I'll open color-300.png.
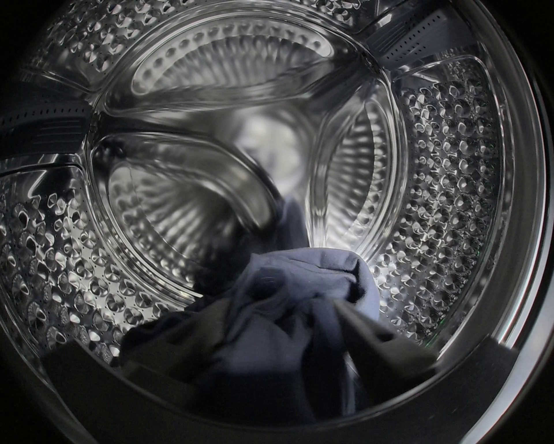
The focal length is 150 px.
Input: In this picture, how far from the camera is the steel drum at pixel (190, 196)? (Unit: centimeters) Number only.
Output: 16.1
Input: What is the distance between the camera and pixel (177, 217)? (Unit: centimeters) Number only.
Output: 16.5
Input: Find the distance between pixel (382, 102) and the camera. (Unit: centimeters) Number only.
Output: 18.1
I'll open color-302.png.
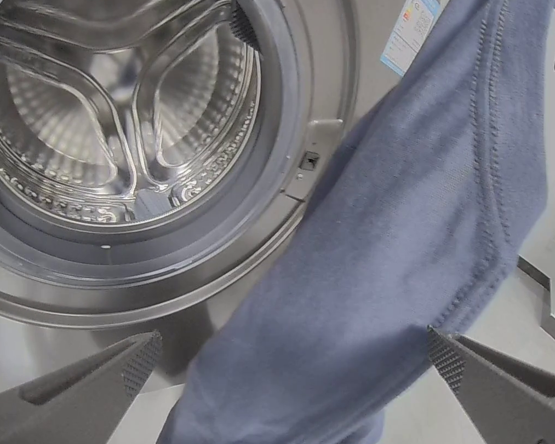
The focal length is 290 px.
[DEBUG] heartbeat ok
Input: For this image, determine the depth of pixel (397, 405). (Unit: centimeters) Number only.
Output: 60.4
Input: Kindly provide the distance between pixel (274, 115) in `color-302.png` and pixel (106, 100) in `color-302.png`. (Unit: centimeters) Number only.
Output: 32.3
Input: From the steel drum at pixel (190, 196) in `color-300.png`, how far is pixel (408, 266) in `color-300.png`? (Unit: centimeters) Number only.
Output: 31.9
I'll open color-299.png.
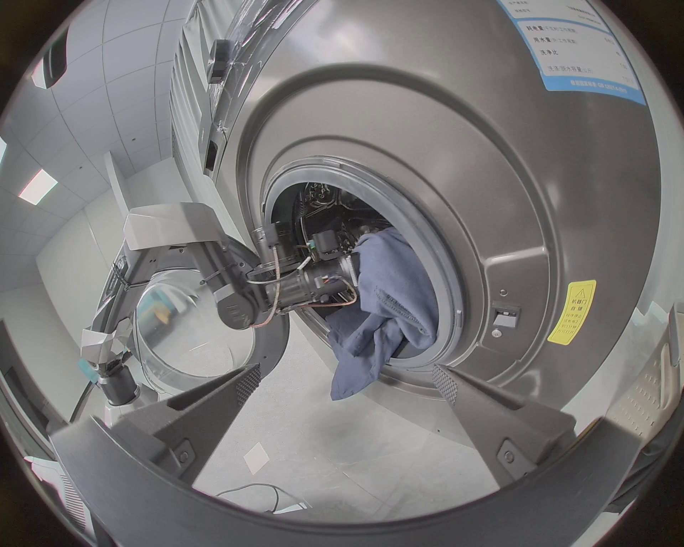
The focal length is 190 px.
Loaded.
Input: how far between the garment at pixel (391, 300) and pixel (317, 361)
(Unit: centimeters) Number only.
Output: 66.5
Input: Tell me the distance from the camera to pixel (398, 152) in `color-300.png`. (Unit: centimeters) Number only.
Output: 21.6
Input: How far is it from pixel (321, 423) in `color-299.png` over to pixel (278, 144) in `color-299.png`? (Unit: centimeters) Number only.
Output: 70.5
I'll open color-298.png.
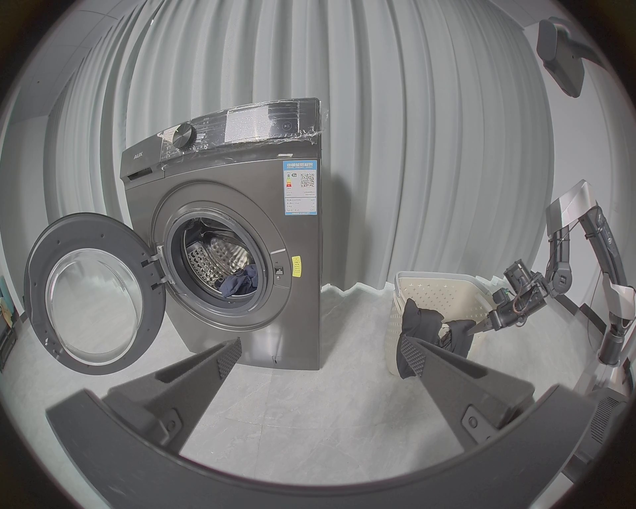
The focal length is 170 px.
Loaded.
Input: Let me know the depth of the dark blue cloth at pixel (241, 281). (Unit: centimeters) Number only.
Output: 58.1
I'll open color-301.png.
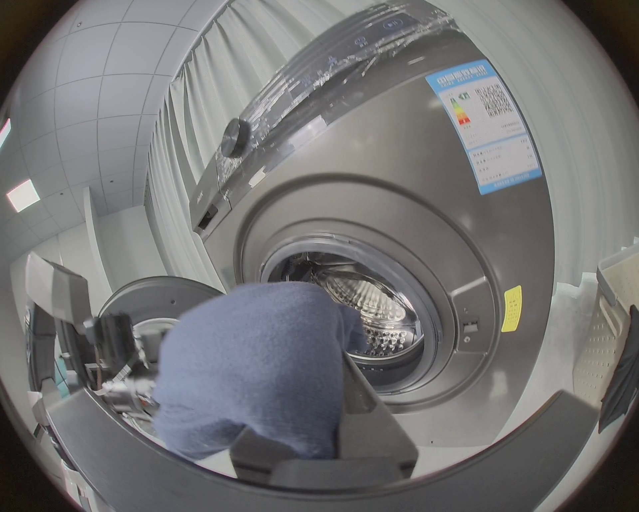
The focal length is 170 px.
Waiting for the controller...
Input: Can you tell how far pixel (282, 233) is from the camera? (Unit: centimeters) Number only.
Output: 24.9
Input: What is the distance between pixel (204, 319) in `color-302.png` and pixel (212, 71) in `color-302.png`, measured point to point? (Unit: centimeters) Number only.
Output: 43.8
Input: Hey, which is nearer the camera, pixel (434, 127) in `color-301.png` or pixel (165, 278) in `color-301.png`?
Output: pixel (434, 127) in `color-301.png`
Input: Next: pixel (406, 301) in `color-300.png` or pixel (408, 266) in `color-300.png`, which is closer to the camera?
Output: pixel (406, 301) in `color-300.png`
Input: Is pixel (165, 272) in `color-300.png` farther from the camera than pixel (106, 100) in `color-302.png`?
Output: Nope.
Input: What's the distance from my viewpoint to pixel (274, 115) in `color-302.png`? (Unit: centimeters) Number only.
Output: 26.8
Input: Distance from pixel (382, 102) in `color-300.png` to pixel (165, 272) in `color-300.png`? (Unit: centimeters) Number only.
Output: 43.7
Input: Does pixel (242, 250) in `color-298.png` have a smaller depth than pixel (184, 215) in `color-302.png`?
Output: Nope.
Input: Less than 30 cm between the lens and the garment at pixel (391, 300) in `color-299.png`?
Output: Yep.
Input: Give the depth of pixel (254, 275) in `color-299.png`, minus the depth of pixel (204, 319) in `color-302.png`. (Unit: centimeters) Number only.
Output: -14.2
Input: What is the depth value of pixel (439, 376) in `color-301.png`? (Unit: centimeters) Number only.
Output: 18.4
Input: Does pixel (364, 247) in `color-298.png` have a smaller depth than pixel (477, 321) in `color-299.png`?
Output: Nope.
